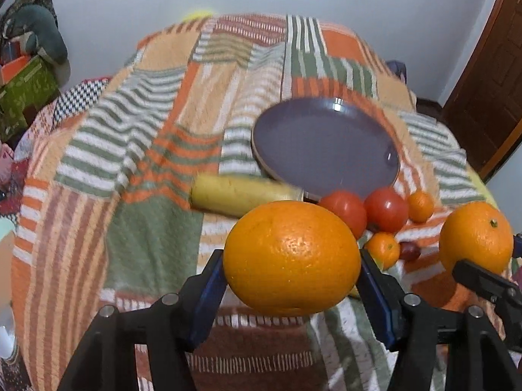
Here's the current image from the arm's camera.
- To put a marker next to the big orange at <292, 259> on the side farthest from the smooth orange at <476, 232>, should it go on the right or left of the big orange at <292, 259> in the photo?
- Left.
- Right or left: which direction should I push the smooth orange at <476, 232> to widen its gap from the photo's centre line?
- Right.
